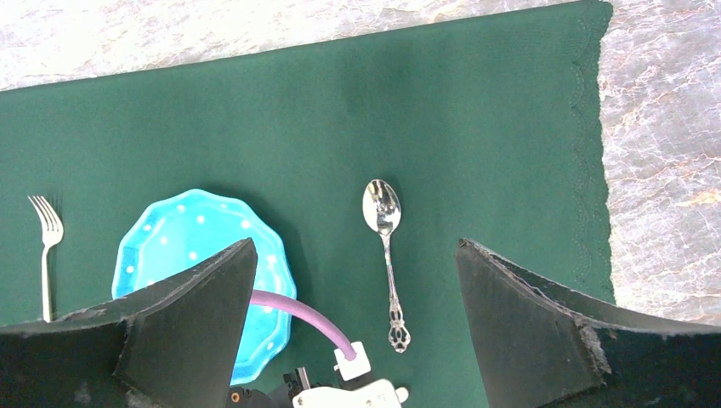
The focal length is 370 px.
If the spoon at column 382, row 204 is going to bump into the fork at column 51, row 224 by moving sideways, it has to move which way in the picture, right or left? left
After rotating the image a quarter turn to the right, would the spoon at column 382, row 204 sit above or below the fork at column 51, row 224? below
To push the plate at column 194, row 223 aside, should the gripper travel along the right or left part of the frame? left
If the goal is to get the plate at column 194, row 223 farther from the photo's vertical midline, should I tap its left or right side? right
